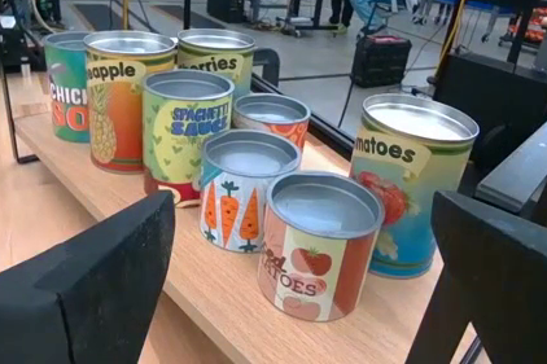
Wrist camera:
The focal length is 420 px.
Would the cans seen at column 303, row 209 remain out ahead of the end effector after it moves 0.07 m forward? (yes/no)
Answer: yes
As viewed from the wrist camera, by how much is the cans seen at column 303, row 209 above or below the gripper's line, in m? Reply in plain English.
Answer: Approximately 0.065 m down.
